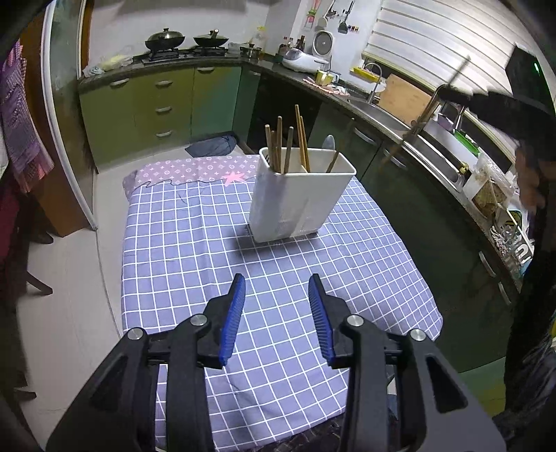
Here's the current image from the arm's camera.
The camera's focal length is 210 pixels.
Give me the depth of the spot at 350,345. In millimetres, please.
Around 68 mm.
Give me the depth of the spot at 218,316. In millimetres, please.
Around 84 mm.
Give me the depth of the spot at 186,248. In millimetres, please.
Around 343 mm.
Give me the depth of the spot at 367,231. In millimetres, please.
Around 474 mm.
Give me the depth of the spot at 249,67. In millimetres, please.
Around 1307 mm.
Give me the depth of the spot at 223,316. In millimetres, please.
Around 84 mm.
